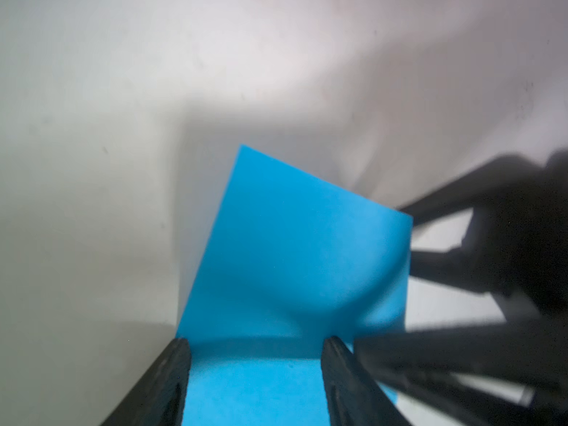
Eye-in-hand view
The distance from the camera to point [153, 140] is 7.6 centimetres.
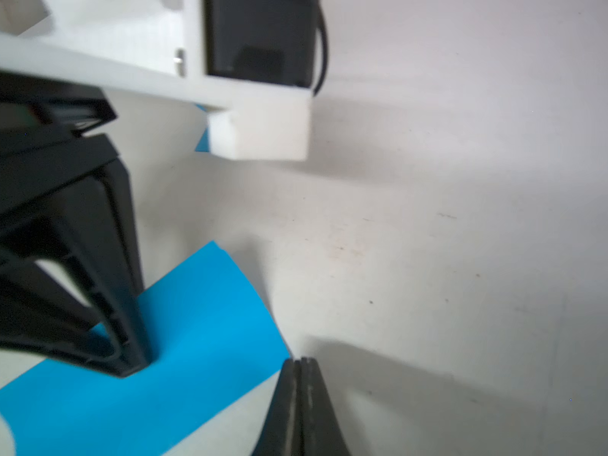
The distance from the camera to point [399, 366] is 10.4 centimetres.
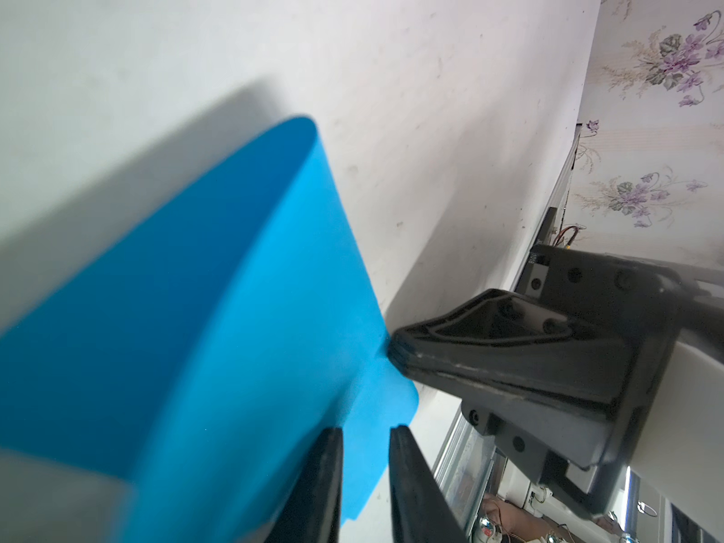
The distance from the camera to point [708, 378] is 10.6 centimetres.
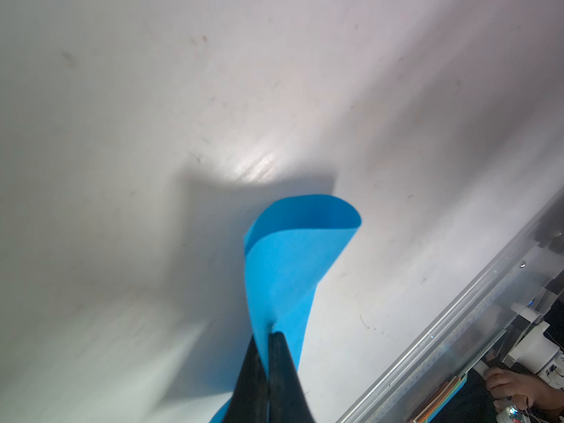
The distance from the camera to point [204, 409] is 11.7 centimetres.
